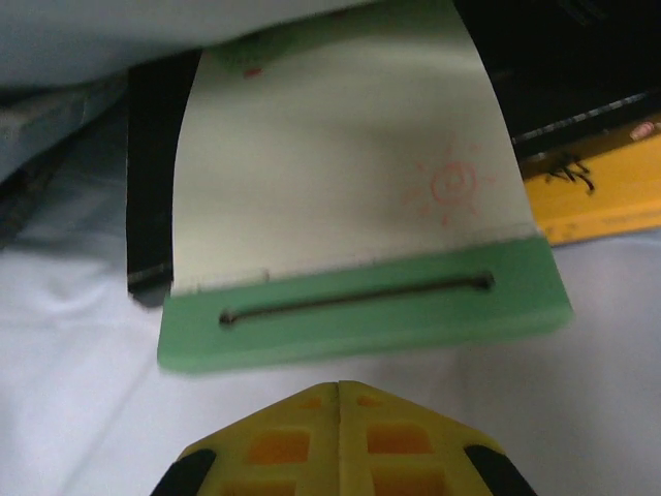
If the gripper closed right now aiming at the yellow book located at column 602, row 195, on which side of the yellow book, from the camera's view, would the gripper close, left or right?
left

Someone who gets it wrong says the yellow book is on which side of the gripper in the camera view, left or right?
left

